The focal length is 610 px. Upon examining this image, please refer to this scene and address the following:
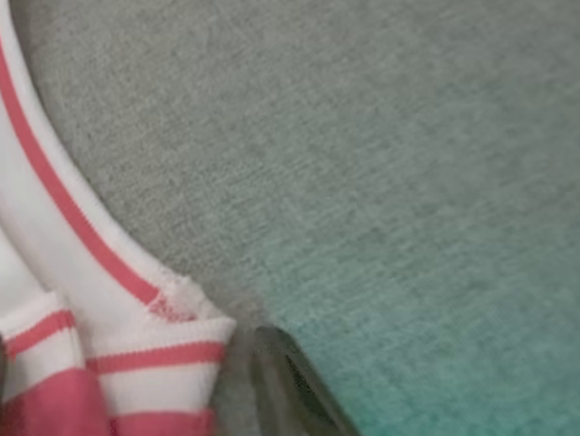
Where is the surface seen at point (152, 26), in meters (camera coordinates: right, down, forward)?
(-0.032, -0.044, 0.144)

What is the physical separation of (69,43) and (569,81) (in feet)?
0.339

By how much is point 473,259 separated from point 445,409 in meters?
0.025

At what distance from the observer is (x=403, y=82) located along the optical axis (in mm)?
126

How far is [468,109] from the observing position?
12.1cm

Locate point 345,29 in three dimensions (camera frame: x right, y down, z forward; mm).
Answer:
(10, -37, 135)

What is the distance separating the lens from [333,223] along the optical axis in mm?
112

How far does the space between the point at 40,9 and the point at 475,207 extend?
0.385 ft

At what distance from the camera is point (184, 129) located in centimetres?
12.7

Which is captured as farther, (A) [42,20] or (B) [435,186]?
(A) [42,20]

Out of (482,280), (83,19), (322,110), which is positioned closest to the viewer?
(482,280)

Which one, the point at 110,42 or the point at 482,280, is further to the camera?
the point at 110,42

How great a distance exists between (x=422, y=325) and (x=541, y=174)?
0.032 metres

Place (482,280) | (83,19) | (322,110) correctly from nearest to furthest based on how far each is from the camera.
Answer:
(482,280), (322,110), (83,19)

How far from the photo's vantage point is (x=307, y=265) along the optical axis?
108 millimetres

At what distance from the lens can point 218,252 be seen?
11.1 cm

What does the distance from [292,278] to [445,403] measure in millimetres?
30

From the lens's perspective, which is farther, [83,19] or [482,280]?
[83,19]

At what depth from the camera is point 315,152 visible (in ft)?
0.393

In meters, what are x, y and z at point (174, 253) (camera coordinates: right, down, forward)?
(-0.021, 0.006, 0.112)

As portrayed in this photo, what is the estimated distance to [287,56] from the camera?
0.437ft

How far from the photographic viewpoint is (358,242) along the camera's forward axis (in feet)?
0.359
